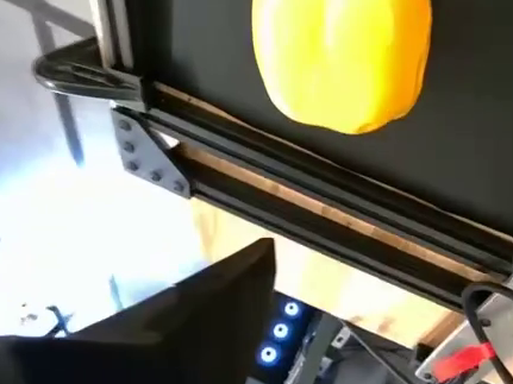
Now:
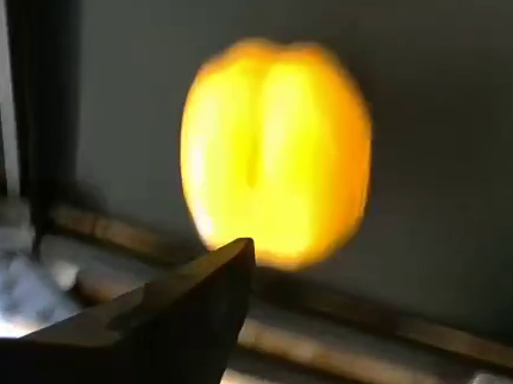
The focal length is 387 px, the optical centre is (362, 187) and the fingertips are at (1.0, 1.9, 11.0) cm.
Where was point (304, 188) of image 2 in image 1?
[365, 58]
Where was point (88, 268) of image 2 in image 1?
[186, 141]
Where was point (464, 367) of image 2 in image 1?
[501, 260]
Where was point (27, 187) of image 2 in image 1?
[137, 63]
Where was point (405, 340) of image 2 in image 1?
[450, 231]
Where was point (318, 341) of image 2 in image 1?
[375, 221]
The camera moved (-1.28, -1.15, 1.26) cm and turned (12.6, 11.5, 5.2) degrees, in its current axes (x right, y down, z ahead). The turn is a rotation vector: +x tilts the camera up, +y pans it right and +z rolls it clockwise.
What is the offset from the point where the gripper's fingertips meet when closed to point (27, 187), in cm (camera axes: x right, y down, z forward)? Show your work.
Same point in image 1: (137, 63)
Lens distortion: small, but the shift is too small to rely on once the turn is undone
Depth by eye ≈ 20.2 cm
Right of the camera ≈ -17.7 cm
Down from the camera ≈ 0.0 cm
Offset = (right, down, depth) - fingertips = (-17.7, 0.0, 20.2) - (1.0, 1.9, 11.0) = (-18.7, -1.9, 9.2) cm
Between the fingers? no
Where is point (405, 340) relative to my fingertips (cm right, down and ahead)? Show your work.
Same point in image 1: (450, 231)
Lens distortion: small, but the shift is too small to rely on once the turn is undone
Depth by eye ≈ 21.4 cm
Right of the camera = (x - centre x) · depth / focal length = (405 - 362) · 21.4 / 387 = 2.4 cm
Down from the camera = (y - centre y) · depth / focal length = (340 - 187) · 21.4 / 387 = 8.5 cm
Offset = (right, down, depth) - fingertips = (2.4, 8.5, 21.4) - (1.0, 1.9, 11.0) = (1.4, 6.6, 10.4) cm
Between the fingers? no
